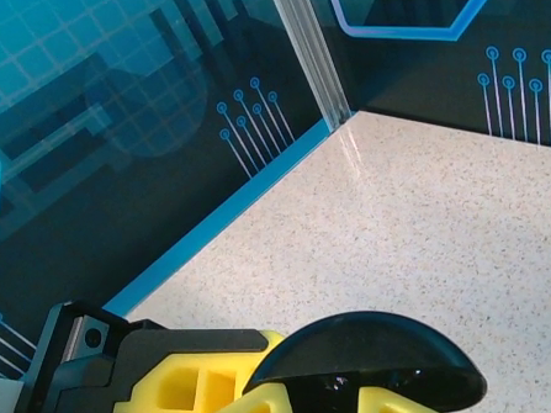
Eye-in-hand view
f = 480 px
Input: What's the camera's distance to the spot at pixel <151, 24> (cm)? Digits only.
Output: 71.0
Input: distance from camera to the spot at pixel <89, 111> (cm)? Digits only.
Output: 69.4
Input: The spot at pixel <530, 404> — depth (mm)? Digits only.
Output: 384
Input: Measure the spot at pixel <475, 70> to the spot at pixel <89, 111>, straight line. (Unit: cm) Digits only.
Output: 52.6
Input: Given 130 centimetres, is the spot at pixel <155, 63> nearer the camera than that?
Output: Yes.
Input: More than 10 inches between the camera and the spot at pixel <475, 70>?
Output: Yes.
